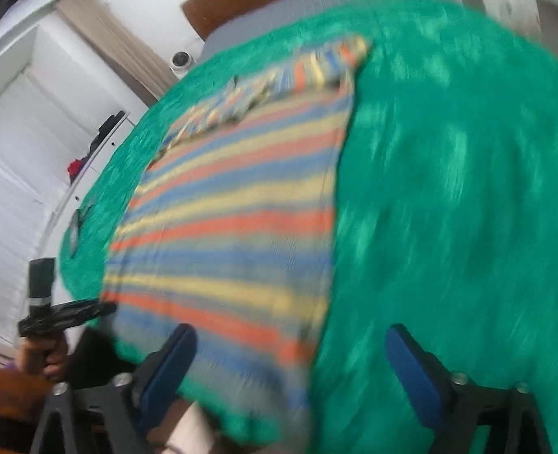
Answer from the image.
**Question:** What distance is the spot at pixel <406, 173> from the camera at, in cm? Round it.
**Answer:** From the lens, the spot at pixel <406, 173> is about 16 centimeters away.

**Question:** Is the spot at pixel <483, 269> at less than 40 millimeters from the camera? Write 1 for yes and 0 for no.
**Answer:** 0

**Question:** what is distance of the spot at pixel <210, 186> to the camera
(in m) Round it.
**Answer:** From where the picture was taken, the spot at pixel <210, 186> is about 0.27 meters away.

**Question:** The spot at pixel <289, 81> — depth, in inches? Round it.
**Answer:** The spot at pixel <289, 81> sits 13 inches from the camera.

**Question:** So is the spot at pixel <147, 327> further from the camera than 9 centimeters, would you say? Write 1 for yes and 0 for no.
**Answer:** 1

